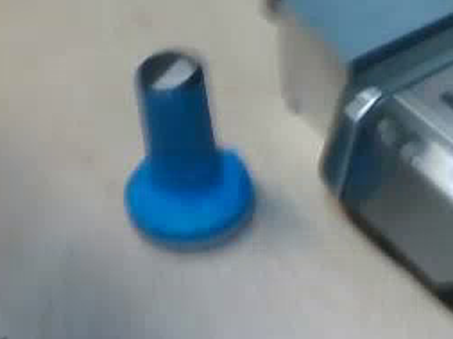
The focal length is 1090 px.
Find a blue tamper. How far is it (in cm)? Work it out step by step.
Location: (190, 196)
Opposite edges: (189, 56), (189, 248)
Size in the image = 248 - 56 = 192 px
Actual size: about 7.4 cm
Depth = focal length * actual size / size in the image = 1090 * 7.4 / 192 = 42.0 cm
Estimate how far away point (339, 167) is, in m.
0.412
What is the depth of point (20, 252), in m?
0.423
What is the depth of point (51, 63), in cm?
50.7
